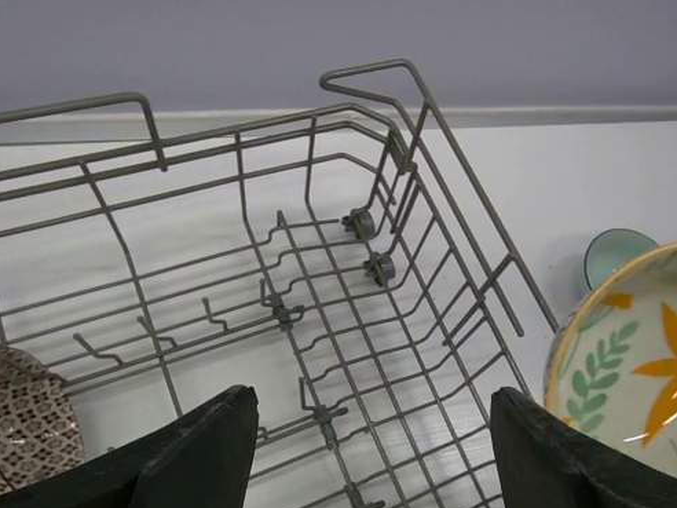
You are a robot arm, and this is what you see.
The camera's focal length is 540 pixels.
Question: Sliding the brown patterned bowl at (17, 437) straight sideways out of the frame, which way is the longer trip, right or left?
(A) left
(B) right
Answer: (B)

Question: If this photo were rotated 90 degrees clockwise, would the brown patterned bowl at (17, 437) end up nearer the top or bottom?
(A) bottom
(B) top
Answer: (B)

